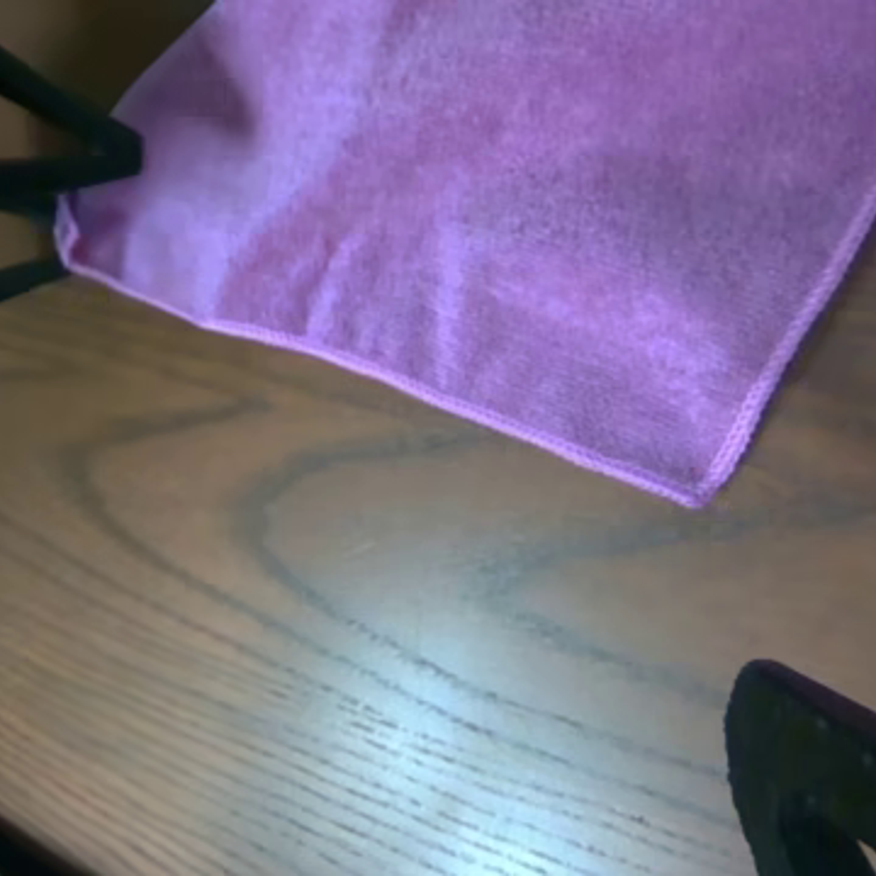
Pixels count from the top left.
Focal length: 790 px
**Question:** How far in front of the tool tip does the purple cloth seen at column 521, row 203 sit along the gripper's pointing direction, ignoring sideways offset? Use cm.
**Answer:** 18.5 cm

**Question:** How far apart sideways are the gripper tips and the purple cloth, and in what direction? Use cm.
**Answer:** 5.8 cm to the right

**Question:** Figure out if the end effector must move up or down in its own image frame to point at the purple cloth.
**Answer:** Up

